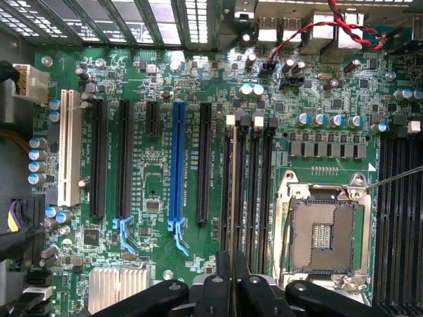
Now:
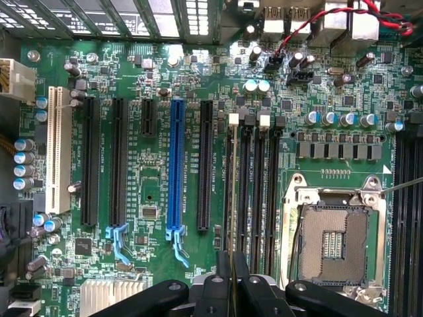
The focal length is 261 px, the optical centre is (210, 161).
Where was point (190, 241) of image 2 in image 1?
[190, 232]
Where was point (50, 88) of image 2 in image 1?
[63, 91]
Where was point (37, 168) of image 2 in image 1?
[49, 165]
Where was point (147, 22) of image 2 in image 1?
[152, 31]
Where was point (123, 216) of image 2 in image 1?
[129, 209]
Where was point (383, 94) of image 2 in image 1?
[368, 97]
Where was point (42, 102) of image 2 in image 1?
[55, 103]
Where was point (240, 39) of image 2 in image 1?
[237, 46]
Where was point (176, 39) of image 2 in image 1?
[177, 46]
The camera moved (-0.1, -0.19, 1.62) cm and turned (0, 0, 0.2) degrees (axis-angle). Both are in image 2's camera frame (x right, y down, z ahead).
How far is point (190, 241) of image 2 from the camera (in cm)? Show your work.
Match in image 1: (190, 232)
Lens distortion: small
Without the rotation = (190, 232) rotated by (0, 0, -0.2) degrees = (190, 232)
Shift in y = 232 − 241 = -9 px, too small to triangulate
Depth by eye ≈ 19.1 cm
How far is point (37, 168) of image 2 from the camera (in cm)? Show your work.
Match in image 1: (49, 165)
Lens distortion: small
Without the rotation = (49, 165) rotated by (0, 0, -0.2) degrees = (49, 166)
Shift in x = 49 − 37 = 12 px
Pixels from centre = 49 − 210 = -161 px
Depth = (focal length × move right − pixels from centre × move ahead) / shift = (261 × (-0.1) − (-161) × 1.62) / 12 = (-26.1 − (-260.82)) / 12 = 234.72 / 12 = 19.6 cm
